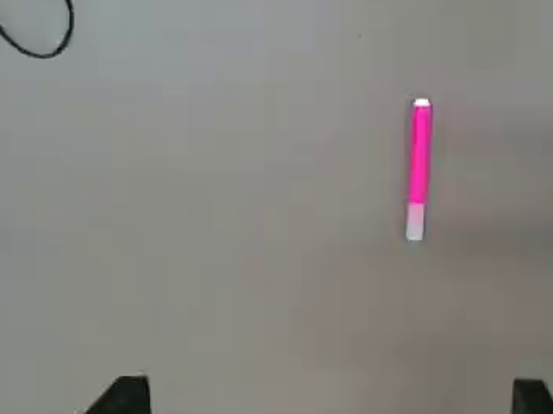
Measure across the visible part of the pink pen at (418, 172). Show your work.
Actual size ≈ 13.5 cm
Opposite edges: (415, 241), (422, 99)
Size in the image = √((422 - 415)² + (241 - 99)²) = 142 px
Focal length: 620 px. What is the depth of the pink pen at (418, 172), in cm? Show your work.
Depth = focal length · actual size / size in the image = 620 · 13.5 / 142 = 58.9 cm
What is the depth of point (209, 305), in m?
0.613
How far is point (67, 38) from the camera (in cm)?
56.3
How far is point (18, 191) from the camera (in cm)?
59.3
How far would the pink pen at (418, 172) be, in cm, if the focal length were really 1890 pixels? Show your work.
Depth = focal length · actual size / size in the image = 1890 · 13.5 / 142 = 179.7 cm
